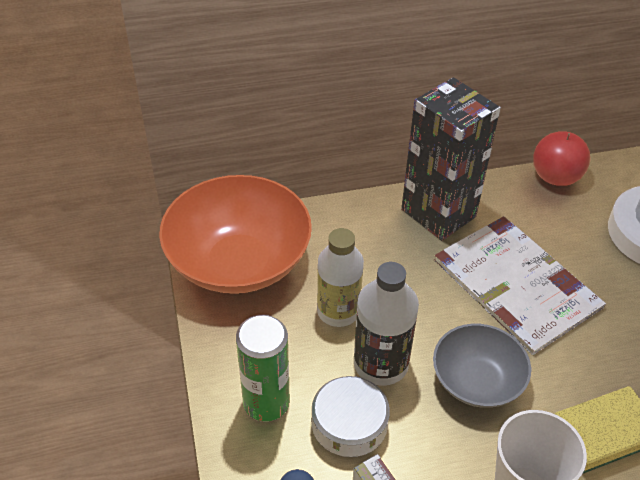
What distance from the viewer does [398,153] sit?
1536 millimetres

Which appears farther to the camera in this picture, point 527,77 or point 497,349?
point 527,77

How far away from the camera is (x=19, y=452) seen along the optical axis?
1.685 m

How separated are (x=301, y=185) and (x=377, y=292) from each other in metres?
0.701

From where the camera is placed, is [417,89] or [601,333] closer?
[601,333]

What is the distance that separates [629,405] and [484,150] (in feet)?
1.133

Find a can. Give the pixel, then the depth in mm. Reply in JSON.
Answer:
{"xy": [264, 367], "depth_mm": 834}

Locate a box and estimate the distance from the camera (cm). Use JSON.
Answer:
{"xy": [448, 156], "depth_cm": 100.2}

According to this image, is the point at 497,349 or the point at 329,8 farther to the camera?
the point at 329,8

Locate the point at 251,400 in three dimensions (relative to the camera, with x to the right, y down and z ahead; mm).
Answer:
(-74, 173, 889)

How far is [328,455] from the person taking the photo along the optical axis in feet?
2.932

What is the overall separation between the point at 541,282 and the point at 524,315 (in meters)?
0.060

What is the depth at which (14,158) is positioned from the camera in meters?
2.273

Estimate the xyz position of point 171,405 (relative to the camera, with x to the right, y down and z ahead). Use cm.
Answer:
(-31.7, 35.3, 176.2)

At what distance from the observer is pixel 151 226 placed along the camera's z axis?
210.8 centimetres

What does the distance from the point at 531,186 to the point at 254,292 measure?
1.413 feet

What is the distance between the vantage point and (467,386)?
94.9 cm

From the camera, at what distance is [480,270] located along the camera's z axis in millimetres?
1057

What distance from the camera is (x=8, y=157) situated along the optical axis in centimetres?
227.5
